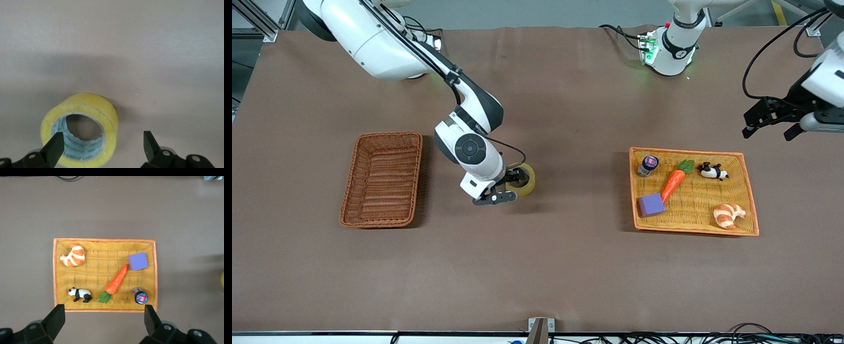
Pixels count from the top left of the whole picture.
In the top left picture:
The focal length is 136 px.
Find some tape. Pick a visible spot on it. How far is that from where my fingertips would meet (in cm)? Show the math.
Where the fingertips would meet: at (104, 133), depth ≈ 16.4 cm
Tape: at (82, 136), depth ≈ 24.0 cm
Ahead = object depth - fingertip depth = 24.0 - 16.4 = 7.6 cm
Right of the fingertips ≈ -4.3 cm
Down from the fingertips ≈ 3.3 cm
Total distance = √(ahead² + right² + down²) = √(7.6² + (-4.3)² + 3.3²) = 9.3 cm
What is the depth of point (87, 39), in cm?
20.2
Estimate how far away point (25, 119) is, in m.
0.243
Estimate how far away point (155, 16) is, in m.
0.186
